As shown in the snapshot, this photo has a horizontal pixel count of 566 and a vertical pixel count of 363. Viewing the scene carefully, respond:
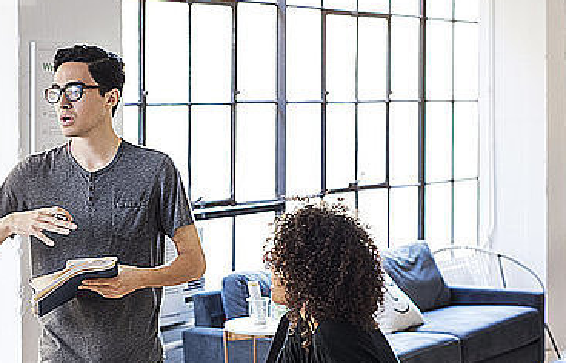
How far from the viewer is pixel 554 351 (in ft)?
32.1

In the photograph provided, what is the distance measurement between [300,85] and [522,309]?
2049 mm

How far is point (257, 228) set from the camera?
778cm

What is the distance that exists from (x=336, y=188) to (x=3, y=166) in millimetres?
3719

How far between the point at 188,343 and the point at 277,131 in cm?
180

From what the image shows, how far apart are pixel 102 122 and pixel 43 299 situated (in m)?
0.62

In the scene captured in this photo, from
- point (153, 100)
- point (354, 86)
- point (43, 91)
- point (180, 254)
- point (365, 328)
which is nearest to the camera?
point (365, 328)

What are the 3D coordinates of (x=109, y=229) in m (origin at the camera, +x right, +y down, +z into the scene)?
(-0.54, 0.15, 4.06)

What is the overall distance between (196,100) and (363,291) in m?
4.09

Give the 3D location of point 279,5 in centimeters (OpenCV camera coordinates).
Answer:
(-2, -107, 798)

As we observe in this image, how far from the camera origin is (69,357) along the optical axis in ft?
13.1

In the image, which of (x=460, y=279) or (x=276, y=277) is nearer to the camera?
(x=276, y=277)

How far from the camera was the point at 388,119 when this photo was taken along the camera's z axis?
9271mm

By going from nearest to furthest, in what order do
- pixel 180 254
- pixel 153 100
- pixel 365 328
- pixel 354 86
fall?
1. pixel 365 328
2. pixel 180 254
3. pixel 153 100
4. pixel 354 86

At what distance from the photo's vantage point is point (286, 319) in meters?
3.61

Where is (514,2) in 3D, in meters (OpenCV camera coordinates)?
(1.71, -1.33, 9.73)

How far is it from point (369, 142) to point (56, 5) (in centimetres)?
401

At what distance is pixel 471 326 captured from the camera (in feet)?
25.8

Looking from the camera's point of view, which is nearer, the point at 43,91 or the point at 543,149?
the point at 43,91

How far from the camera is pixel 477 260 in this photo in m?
9.81

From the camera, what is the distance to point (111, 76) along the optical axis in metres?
4.19

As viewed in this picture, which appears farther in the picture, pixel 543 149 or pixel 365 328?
pixel 543 149

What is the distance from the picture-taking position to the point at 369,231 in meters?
3.51
